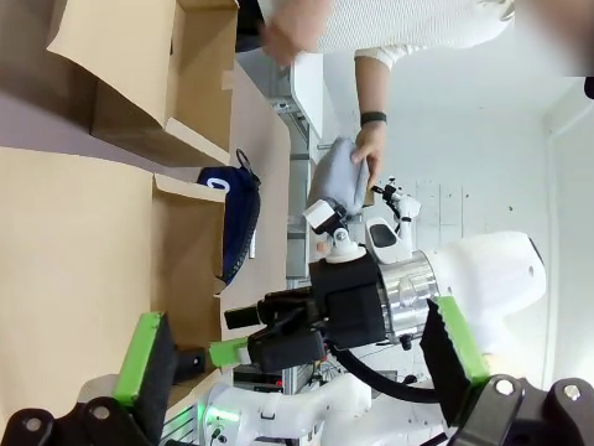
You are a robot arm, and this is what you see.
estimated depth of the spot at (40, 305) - 25.1 centimetres
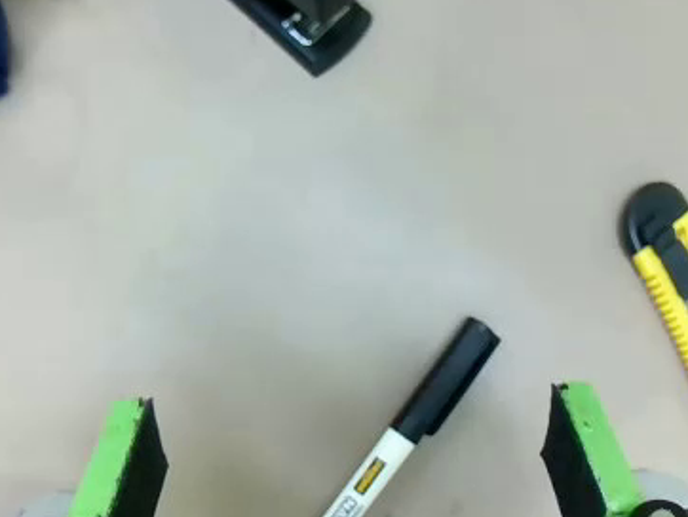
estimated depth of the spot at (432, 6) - 26.4 centimetres
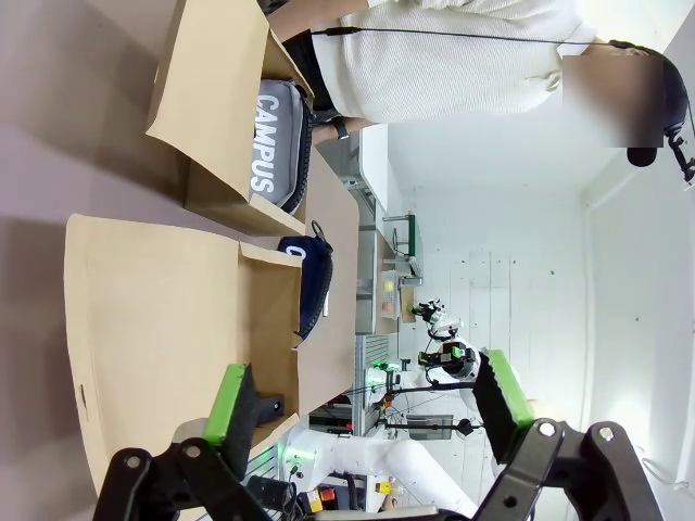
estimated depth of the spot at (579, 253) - 324.3 centimetres
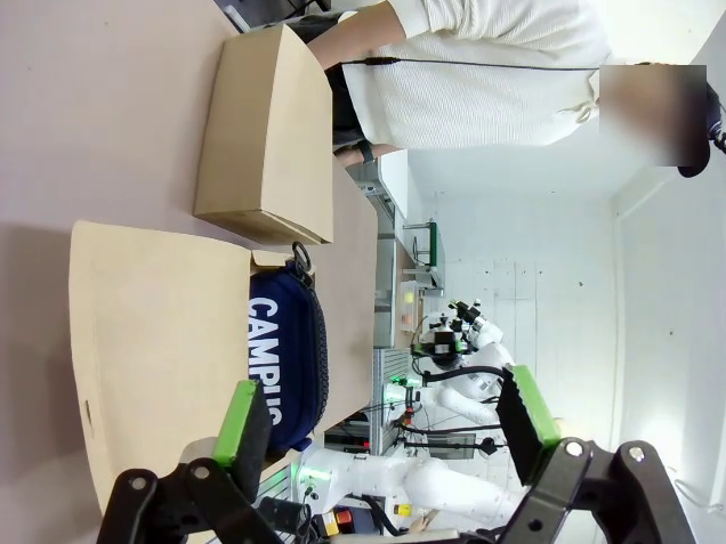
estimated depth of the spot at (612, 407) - 298.1 centimetres
